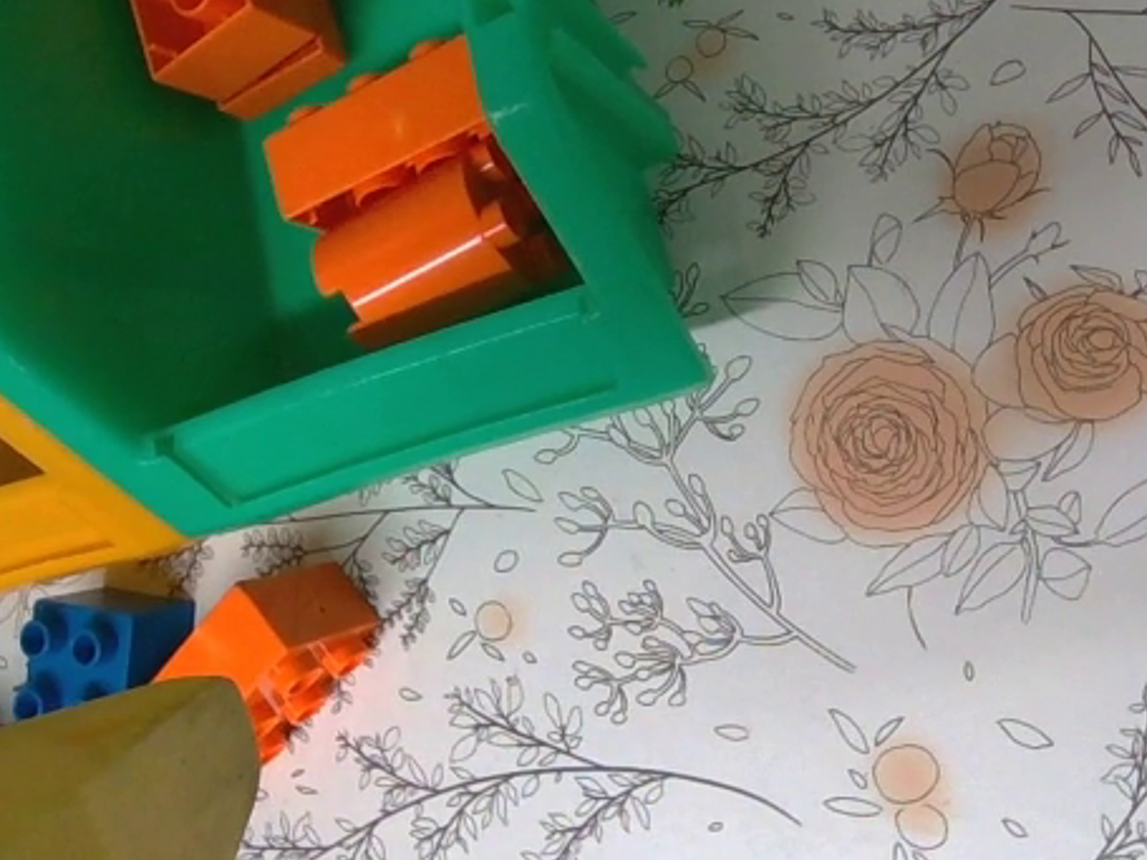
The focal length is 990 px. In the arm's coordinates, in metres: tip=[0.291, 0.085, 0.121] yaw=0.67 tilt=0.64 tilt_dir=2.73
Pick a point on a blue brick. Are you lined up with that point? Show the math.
Blue brick: at (107, 641)
Where the gripper would land, going straight down: (892, 582)
Offset right in the image ≈ -0.179 m
Offset up in the image ≈ -0.016 m
Image right, in the arm's axes = (cos(yaw), sin(yaw)) = (cos(0.67), sin(0.67)) = (0.784, 0.621)
Image up, in the arm's axes = (-sin(yaw), cos(yaw)) = (-0.621, 0.784)
Move = offset right * image right + offset up * image up = -0.179 * (0.784, 0.621) + (-0.016) * (-0.621, 0.784) = (-0.130, -0.124) m
Target = tip + move = (0.291, 0.085) + (-0.130, -0.124) = (0.161, -0.039) m
Distance to move = sqrt((-0.130)^2 + (-0.124)^2) = 0.180 m
Lined up (within 0.02 m)? 0.180 >= 0.02, so no
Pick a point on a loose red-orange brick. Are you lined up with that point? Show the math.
Loose red-orange brick: at (270, 651)
Where the gripper would land, going straight down: (892, 582)
Offset right in the image ≈ -0.122 m
Offset up in the image ≈ -0.014 m
Image right, in the arm's axes = (cos(yaw), sin(yaw)) = (cos(0.67), sin(0.67)) = (0.784, 0.621)
Image up, in the arm's axes = (-sin(yaw), cos(yaw)) = (-0.621, 0.784)
Move = offset right * image right + offset up * image up = -0.122 * (0.784, 0.621) + (-0.014) * (-0.621, 0.784) = (-0.087, -0.087) m
Target = tip + move = (0.291, 0.085) + (-0.087, -0.087) = (0.204, -0.002) m
Distance to move = sqrt((-0.087)^2 + (-0.087)^2) = 0.123 m
Lined up (within 0.02 m)? 0.123 >= 0.02, so no
